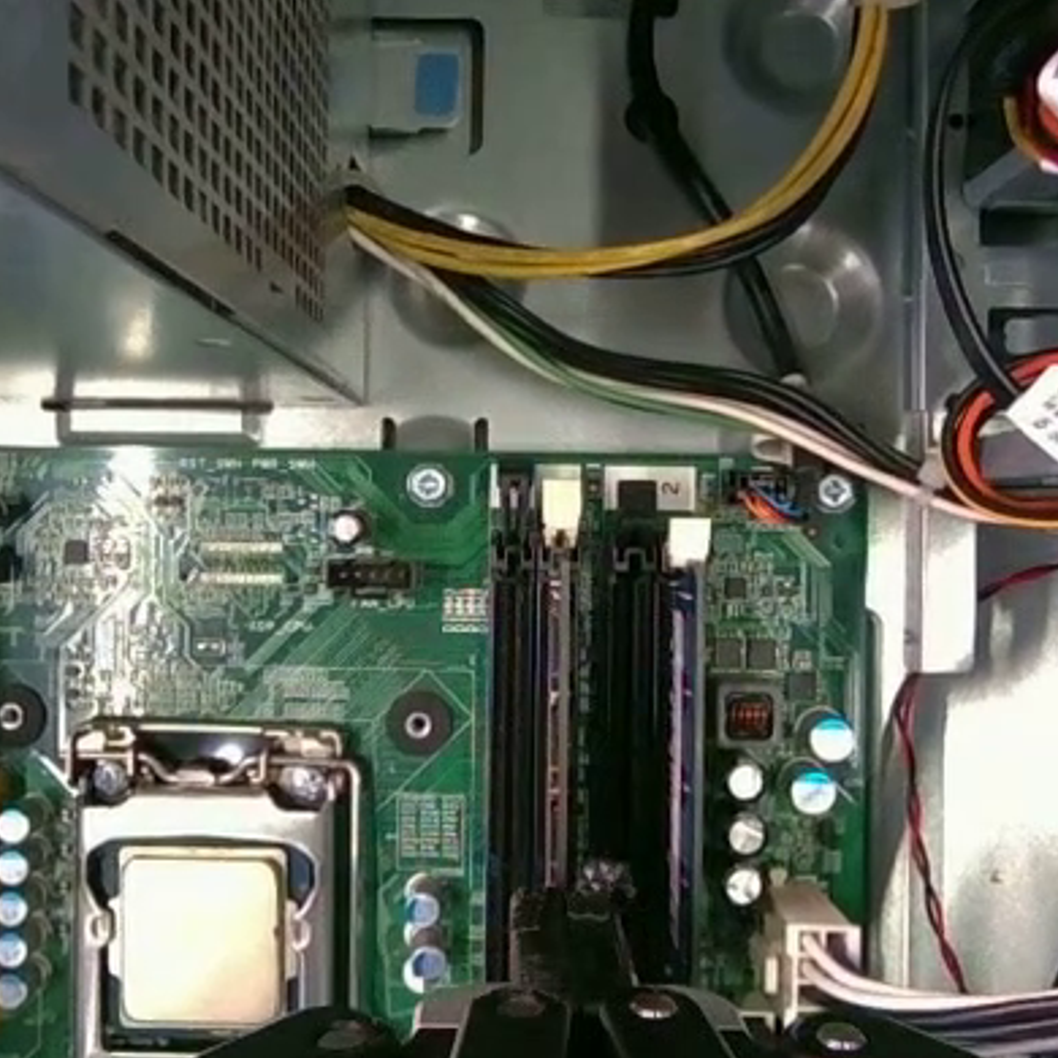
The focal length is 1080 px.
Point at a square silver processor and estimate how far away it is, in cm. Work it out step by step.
Pixel: (196, 945)
Endpoints: (198, 847), (198, 1029)
Size in the image = 1029 − 847 = 182 px
Actual size ≈ 3.3 cm
Depth = focal length × actual size ÷ size in the image = 1080 × 3.3 ÷ 182 = 19.6 cm
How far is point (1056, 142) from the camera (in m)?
0.142
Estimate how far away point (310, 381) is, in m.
0.170
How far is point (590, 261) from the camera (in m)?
0.168
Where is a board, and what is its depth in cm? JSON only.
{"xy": [136, 579], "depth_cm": 19.6}
